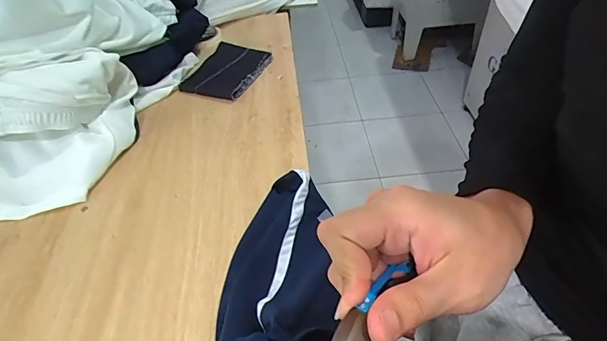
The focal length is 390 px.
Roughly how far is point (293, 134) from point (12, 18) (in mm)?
454

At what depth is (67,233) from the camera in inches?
21.94

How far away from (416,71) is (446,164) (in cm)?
75.4

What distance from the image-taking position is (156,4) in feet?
2.626

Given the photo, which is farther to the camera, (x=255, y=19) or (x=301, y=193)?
(x=255, y=19)

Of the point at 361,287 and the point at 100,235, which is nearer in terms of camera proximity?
the point at 361,287

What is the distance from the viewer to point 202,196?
60.1 centimetres

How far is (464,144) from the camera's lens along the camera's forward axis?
1.819m

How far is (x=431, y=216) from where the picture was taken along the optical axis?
0.716 ft

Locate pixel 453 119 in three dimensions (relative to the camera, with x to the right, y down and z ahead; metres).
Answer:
(0.750, -0.255, 1.966)

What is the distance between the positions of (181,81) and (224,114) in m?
0.144

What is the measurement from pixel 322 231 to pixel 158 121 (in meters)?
0.608

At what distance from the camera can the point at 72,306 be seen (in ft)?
1.566

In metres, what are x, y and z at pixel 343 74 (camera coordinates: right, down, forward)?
(0.247, -0.596, 2.444)

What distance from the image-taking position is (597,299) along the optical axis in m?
0.286

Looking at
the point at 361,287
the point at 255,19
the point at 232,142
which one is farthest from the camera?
the point at 255,19

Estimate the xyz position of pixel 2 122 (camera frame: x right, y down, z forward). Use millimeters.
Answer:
(-449, -71, 587)

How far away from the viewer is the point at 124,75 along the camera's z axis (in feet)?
2.314

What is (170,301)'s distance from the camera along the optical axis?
472 mm

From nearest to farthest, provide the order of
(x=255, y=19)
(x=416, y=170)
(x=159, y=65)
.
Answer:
(x=159, y=65)
(x=255, y=19)
(x=416, y=170)

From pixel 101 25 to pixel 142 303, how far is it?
483mm

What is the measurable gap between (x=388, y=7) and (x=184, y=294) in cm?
238.1

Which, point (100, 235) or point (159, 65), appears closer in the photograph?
point (100, 235)
